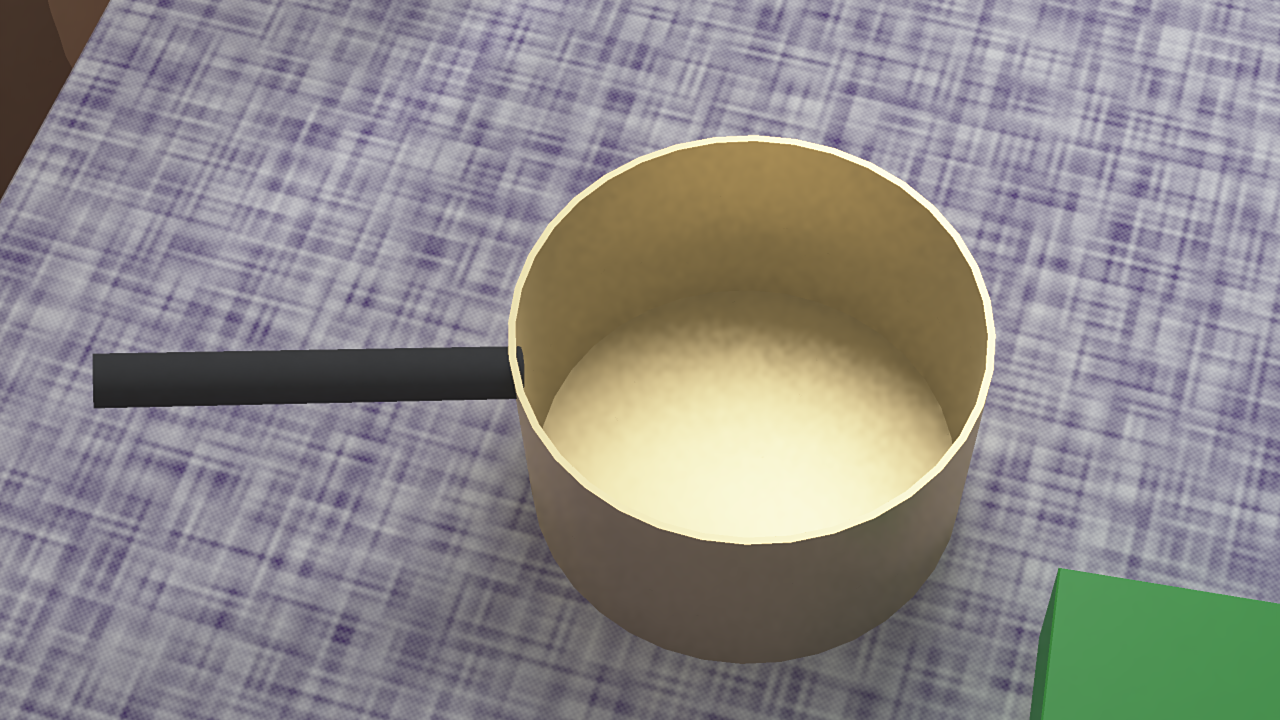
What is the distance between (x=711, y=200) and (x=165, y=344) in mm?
268

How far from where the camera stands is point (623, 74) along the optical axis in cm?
120.3

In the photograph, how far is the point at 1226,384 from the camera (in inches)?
43.27

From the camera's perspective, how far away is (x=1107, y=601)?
3.174ft

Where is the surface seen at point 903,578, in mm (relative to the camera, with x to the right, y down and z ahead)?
(111, 92, 1012)

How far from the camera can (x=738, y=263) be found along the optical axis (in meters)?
1.109

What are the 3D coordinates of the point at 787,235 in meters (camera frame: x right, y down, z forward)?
(0.067, -0.057, 1.088)

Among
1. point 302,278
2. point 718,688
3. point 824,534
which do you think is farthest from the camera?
point 302,278

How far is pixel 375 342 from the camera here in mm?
1120

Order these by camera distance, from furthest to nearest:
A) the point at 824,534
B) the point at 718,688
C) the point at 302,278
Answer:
the point at 302,278 → the point at 718,688 → the point at 824,534

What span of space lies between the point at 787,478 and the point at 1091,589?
160 millimetres

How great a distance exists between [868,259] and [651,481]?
0.139 meters

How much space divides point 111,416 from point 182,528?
0.231 feet

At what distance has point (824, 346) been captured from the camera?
1109 millimetres

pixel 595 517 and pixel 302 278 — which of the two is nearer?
pixel 595 517

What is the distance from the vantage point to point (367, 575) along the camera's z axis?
1.055 m

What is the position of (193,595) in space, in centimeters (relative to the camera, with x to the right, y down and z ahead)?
(-19.6, 10.3, 105.1)

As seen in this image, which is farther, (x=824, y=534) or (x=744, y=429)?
(x=744, y=429)

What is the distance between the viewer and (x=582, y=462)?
1079 mm

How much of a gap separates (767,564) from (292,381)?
20.3 cm

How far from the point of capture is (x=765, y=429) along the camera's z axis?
1.086 metres

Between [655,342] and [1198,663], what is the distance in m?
0.298

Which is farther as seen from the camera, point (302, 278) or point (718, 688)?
point (302, 278)
